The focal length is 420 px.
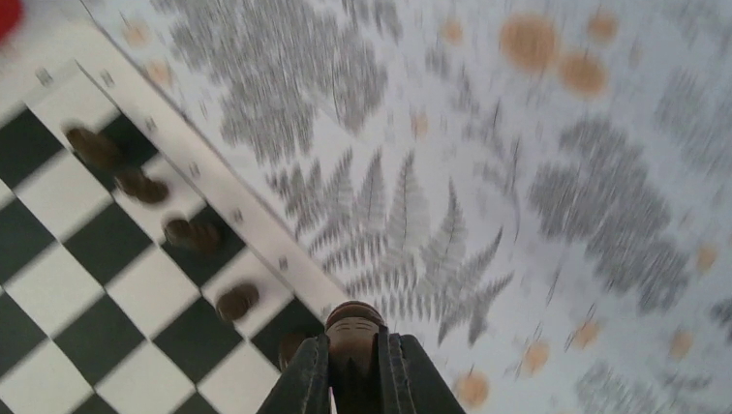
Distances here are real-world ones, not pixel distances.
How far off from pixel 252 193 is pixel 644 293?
0.249m

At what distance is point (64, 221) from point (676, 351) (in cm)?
37.2

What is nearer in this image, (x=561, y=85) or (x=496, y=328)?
(x=496, y=328)

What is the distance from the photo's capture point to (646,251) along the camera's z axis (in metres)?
0.267

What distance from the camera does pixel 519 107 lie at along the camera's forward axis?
0.269 meters

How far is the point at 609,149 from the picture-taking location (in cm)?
27.3

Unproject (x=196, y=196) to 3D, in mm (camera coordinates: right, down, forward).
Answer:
(-98, -6, 235)

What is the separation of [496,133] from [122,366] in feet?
0.840

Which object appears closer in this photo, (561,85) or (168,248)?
(168,248)

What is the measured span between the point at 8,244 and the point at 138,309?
0.080 meters

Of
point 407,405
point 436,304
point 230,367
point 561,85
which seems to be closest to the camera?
point 407,405

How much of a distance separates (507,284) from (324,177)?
0.419ft

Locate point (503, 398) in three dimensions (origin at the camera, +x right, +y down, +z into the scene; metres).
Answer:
(0.081, 0.112, 0.243)

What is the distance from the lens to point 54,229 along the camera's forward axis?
0.732ft

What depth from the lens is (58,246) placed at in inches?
8.75

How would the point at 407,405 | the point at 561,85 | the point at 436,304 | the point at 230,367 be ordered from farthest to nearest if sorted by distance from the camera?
the point at 561,85
the point at 436,304
the point at 230,367
the point at 407,405

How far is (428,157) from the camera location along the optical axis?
257mm

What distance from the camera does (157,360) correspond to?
0.221 m

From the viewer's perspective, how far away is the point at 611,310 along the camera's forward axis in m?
0.259

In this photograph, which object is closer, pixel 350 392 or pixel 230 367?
pixel 350 392

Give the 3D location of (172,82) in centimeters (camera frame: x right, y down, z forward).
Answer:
(-11.5, -7.4, 24.3)

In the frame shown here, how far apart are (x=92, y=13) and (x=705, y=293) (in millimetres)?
417

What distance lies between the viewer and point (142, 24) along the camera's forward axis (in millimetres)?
246
